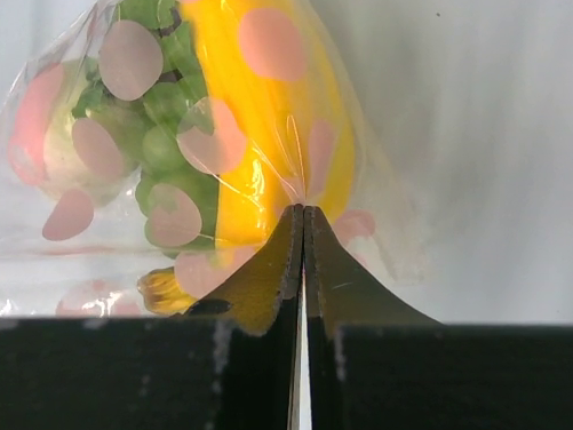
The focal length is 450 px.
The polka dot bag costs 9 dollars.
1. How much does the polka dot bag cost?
The polka dot bag costs 9 dollars.
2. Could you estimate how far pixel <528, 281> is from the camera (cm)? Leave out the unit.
21.4
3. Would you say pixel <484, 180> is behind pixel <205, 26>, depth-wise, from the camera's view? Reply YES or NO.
YES.
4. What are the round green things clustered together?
Green grapes, apparently
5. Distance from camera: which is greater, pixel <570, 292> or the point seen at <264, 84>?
pixel <570, 292>
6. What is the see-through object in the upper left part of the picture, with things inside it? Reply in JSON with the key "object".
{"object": "plastic bag"}
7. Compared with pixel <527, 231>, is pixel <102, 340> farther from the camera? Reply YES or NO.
NO.
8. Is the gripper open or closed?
Closed, or very nearly
